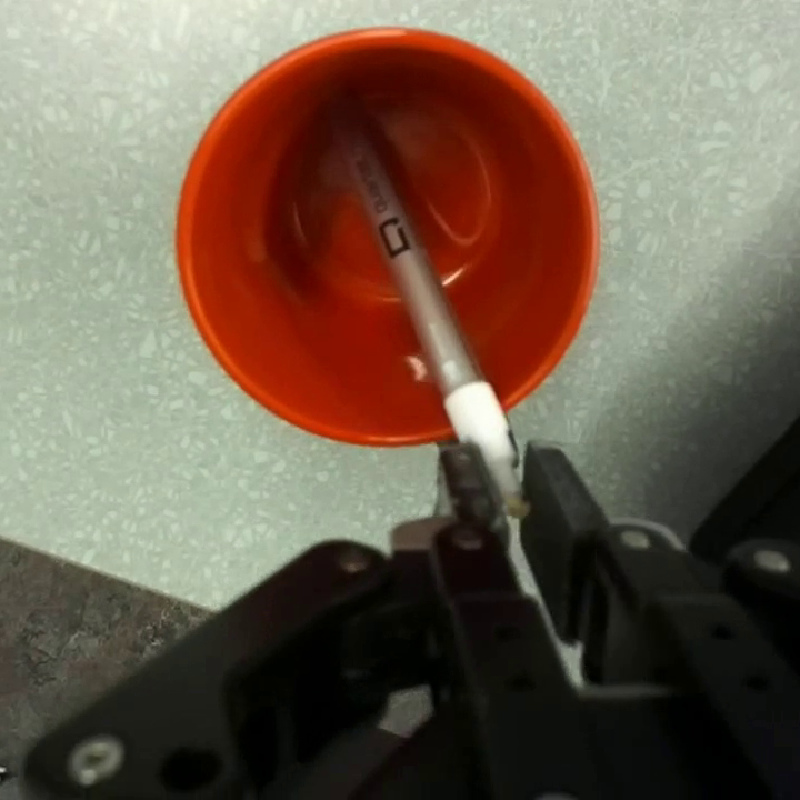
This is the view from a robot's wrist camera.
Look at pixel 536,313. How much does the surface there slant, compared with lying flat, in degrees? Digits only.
84
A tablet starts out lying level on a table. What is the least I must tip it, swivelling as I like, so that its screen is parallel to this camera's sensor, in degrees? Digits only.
22
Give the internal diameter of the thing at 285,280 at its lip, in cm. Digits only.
8.1
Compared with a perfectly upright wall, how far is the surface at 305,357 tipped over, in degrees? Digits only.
4
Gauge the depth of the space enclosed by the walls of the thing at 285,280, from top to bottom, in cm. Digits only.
7.9
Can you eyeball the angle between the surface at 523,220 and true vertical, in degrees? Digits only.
8
